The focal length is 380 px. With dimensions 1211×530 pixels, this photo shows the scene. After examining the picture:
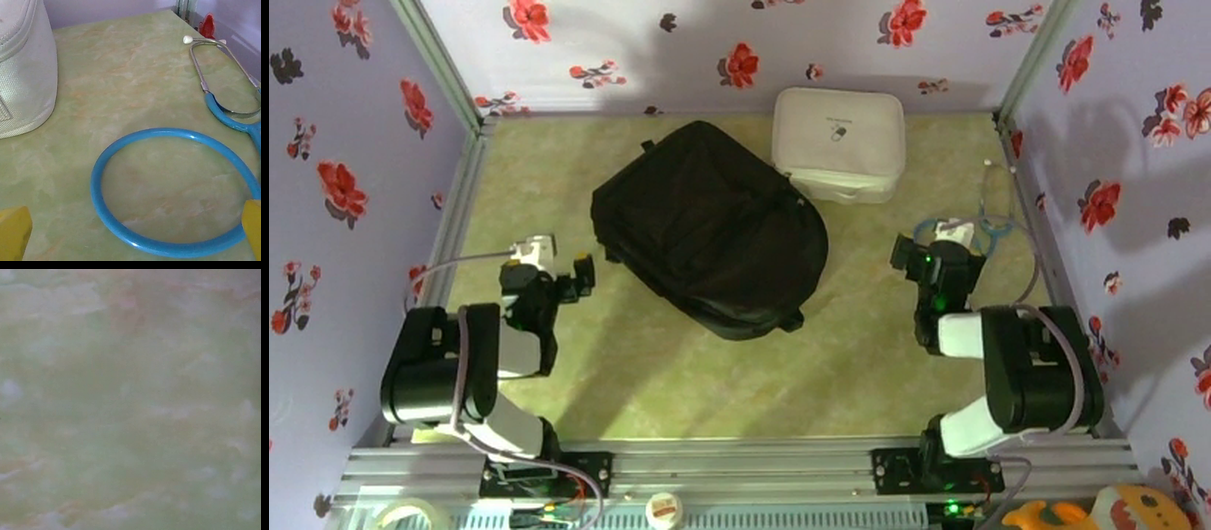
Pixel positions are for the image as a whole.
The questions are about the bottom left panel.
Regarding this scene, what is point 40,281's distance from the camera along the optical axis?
0.25m

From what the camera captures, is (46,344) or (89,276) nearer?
(46,344)

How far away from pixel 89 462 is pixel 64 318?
9.8 cm

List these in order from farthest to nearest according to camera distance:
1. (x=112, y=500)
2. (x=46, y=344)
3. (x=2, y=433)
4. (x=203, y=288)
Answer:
(x=203, y=288) → (x=46, y=344) → (x=2, y=433) → (x=112, y=500)

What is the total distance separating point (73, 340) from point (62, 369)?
0.073ft

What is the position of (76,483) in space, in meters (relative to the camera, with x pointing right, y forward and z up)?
(-0.022, 0.159, -0.034)

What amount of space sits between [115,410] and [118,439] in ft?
0.05

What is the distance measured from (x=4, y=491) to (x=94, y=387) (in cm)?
6.4

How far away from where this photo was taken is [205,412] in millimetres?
180

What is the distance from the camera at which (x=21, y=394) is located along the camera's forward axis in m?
0.19

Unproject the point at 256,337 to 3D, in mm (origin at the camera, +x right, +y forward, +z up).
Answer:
(70, 210, 35)

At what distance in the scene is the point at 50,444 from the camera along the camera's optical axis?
0.17m

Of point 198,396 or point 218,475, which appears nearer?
point 218,475

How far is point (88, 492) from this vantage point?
0.513 feet

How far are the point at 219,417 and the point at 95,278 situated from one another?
13.0 cm

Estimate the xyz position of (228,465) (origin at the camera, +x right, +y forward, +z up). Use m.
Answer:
(0.041, 0.162, -0.028)

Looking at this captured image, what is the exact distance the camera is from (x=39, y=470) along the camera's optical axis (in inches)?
6.40

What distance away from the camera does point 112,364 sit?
0.654 ft

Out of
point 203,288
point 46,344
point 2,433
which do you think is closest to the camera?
point 2,433

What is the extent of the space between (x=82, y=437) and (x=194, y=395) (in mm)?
57

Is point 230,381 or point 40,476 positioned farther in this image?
point 230,381

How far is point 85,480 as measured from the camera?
0.523 ft

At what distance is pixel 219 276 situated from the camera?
247mm
